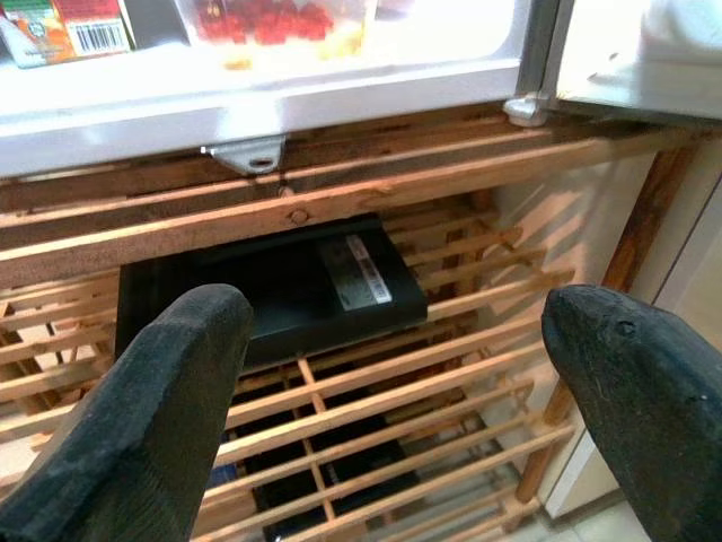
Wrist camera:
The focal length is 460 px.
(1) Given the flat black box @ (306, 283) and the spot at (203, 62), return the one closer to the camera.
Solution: The spot at (203, 62).
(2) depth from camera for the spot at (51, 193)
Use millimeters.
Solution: 247 millimeters.
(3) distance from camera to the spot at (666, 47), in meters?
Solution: 0.228 meters.
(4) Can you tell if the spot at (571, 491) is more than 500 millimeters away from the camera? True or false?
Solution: True.
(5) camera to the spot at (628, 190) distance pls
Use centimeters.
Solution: 39.7 centimeters.
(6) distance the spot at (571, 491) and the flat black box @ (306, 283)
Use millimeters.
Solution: 557 millimeters.
